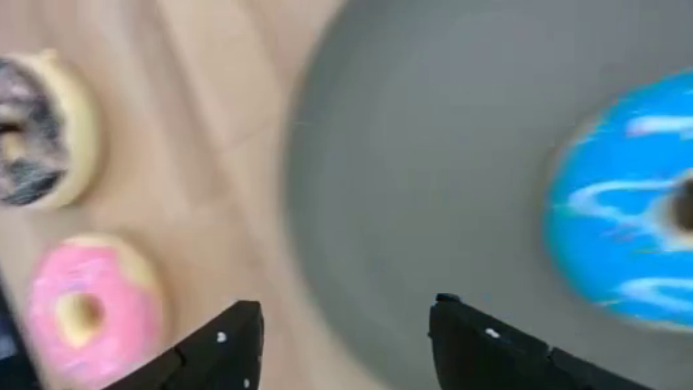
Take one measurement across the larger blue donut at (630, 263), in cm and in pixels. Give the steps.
True span ≈ 7.1 cm
Opposite edges: (632, 92), (632, 318)
Apparent span = 318 - 92 = 226 px
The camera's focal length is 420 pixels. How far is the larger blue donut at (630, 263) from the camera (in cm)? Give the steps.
Depth = focal length × true span / apparent span = 420 × 7.1 / 226 = 13.2 cm
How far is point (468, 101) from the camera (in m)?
0.163
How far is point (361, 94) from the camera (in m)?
0.176
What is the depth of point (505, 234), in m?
0.164
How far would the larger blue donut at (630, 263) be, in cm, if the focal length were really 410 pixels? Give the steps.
Depth = focal length × true span / apparent span = 410 × 7.1 / 226 = 12.9 cm
